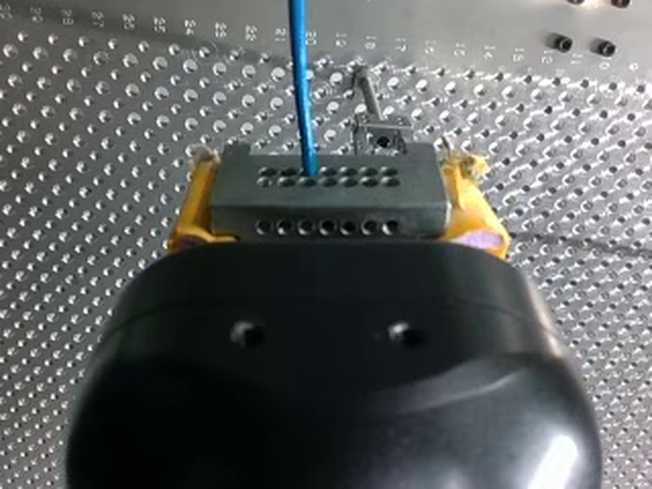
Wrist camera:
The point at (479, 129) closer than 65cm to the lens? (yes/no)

yes

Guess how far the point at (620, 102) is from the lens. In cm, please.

44.1cm

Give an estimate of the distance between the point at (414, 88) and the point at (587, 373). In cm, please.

31.6cm

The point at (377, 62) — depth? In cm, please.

41.8cm

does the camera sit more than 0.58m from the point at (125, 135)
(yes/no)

no

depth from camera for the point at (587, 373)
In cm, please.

56.2cm

